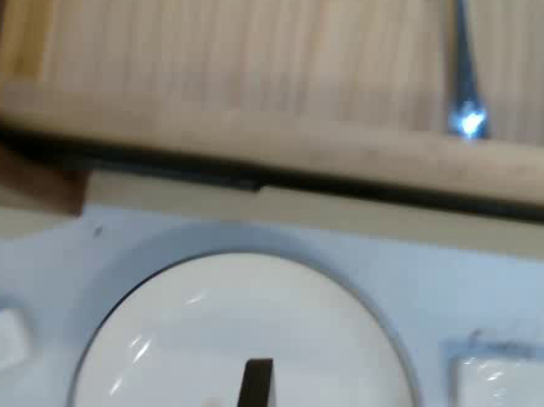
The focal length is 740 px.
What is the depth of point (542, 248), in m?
0.411
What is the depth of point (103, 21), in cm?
41.7
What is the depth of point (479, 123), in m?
0.404
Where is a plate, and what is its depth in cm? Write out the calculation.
Location: (160, 369)
Edges: (87, 353), (412, 386)
Span in the image = √((412 − 87)² + (386 − 353)²) = 327 px
True span ≈ 17.5 cm
Depth = focal length × true span ÷ span in the image = 740 × 17.5 ÷ 327 = 39.6 cm
